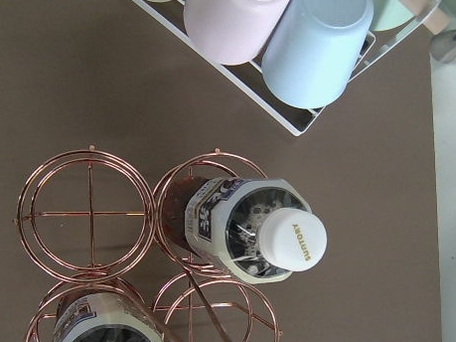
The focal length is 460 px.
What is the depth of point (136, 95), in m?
0.44
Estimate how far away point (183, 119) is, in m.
0.45
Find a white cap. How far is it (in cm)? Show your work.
Location: (293, 237)
Opposite edges: (260, 228), (325, 250)
Span in pixels = √((325 - 260)² + (250 - 228)²) = 69 px
True span ≈ 3.5 cm
Depth = focal length × true span / span in pixels = 460 × 3.5 / 69 = 23.3 cm
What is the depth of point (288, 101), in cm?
34.1
